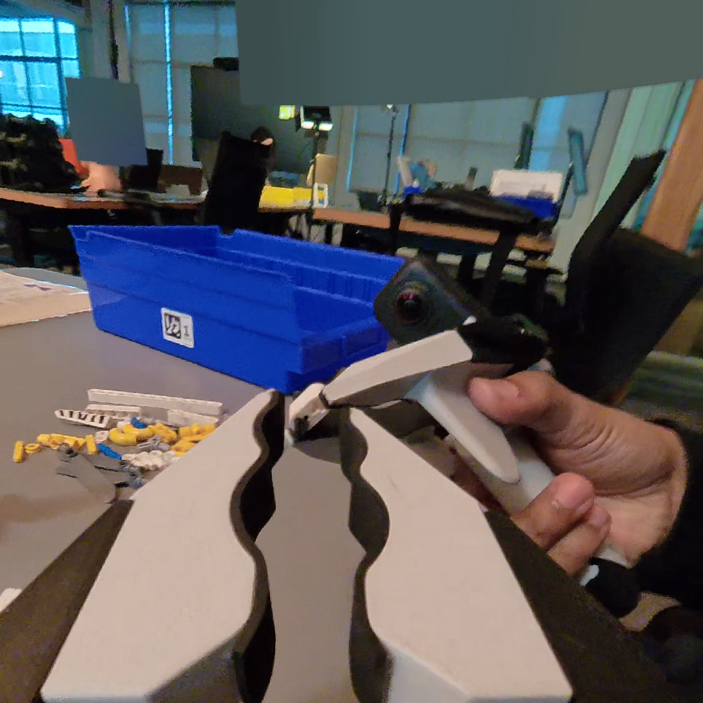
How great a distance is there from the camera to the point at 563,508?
0.19 m

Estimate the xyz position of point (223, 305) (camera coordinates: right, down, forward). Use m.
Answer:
(-0.110, -0.034, 0.449)

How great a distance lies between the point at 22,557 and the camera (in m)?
0.21

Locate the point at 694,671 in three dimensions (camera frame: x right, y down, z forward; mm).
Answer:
(163, 153, 229)

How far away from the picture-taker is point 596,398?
2.48m

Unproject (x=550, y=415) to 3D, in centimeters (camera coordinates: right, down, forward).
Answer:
(7.9, 2.8, 21.1)

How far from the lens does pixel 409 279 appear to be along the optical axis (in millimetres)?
302

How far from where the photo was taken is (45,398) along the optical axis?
381 millimetres

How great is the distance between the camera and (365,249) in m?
1.94

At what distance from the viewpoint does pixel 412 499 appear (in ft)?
0.31

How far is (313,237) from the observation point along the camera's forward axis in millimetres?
5315

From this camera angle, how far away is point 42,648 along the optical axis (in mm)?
60
